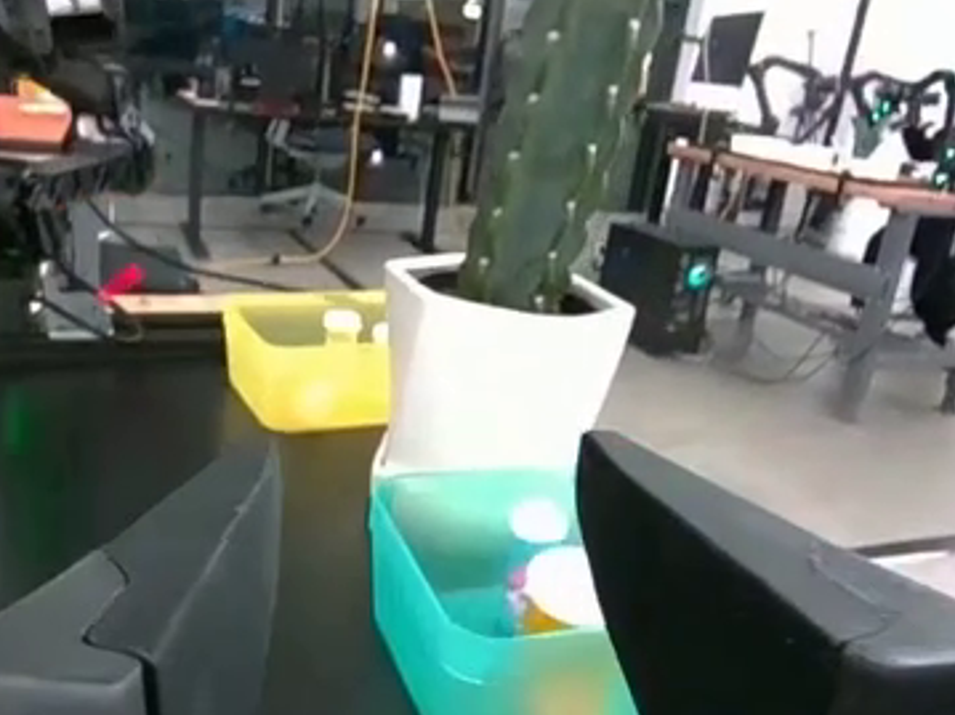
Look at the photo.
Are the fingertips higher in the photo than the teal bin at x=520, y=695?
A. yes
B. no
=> A. yes
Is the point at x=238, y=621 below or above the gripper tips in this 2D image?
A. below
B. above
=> A. below
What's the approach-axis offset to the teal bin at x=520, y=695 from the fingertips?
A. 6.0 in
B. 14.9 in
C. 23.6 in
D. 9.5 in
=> A. 6.0 in
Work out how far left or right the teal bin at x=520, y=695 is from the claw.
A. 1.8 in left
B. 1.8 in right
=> B. 1.8 in right
